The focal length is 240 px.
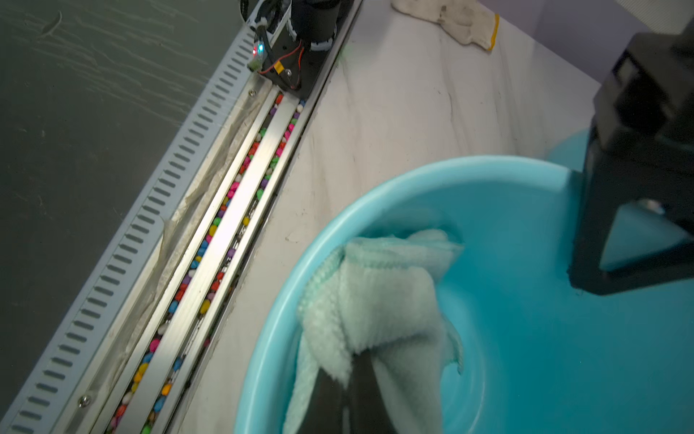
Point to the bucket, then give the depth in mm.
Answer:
[300, 263], 96 mm

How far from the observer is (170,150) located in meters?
0.295

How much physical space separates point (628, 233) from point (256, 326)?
31.6cm

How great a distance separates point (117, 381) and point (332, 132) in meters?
0.360

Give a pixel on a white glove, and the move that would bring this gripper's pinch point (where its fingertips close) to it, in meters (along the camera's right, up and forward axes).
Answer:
[450, 18], offset (0.198, 0.383, 0.350)

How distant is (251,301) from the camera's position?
0.290 metres

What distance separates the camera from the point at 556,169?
11.8cm

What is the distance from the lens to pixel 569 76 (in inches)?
20.29

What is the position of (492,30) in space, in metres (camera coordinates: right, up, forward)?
(0.291, 0.331, 0.471)

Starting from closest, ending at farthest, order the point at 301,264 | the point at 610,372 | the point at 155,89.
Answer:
1. the point at 301,264
2. the point at 610,372
3. the point at 155,89

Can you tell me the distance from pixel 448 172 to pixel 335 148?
25.3 cm

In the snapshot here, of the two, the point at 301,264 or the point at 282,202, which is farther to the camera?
the point at 282,202

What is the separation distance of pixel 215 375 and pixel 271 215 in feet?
0.583

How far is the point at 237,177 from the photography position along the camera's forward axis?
31.4cm

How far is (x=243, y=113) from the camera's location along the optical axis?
32.5cm

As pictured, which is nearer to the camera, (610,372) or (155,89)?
(610,372)

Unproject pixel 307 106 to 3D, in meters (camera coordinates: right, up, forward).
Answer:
(-0.051, 0.142, 0.348)

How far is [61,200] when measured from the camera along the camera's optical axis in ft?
0.852

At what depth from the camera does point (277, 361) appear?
9.1cm

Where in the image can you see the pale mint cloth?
(375, 293)
